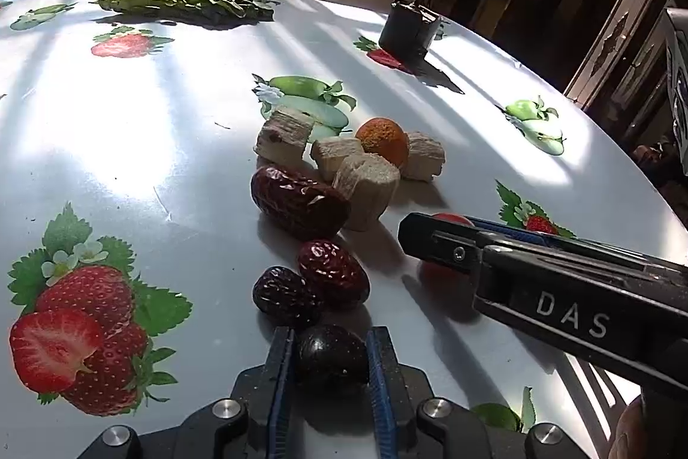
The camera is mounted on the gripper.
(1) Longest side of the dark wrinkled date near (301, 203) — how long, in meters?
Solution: around 0.044 m
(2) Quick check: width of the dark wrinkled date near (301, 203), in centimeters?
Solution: around 2.4 cm
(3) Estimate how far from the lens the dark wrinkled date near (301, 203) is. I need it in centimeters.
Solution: around 14.8 cm
